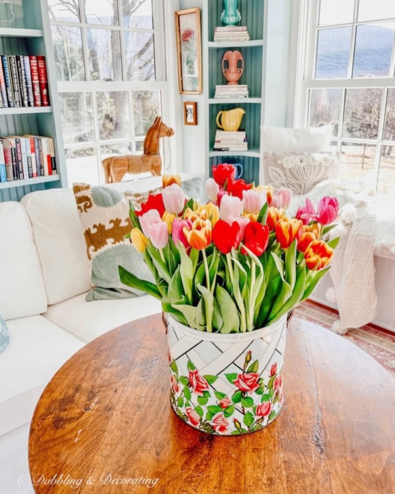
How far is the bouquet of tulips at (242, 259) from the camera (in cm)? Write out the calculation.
Edges: (129, 240), (338, 240)
True span: about 36.5 cm
Span in pixels = 338 - 129 = 209 px
Focal length: about 440 px
Depth = focal length * true span / span in pixels = 440 * 36.5 / 209 = 76.8 cm
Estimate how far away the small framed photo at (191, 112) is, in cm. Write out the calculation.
Edges: (190, 101), (190, 125)
True span: about 17.0 cm
Span in pixels = 125 - 101 = 24 px
Depth = focal length * true span / span in pixels = 440 * 17.0 / 24 = 311.7 cm
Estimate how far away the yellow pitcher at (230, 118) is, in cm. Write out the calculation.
Edges: (215, 119), (242, 119)
True span: about 18.8 cm
Span in pixels = 242 - 215 = 27 px
Depth = focal length * true span / span in pixels = 440 * 18.8 / 27 = 306.4 cm
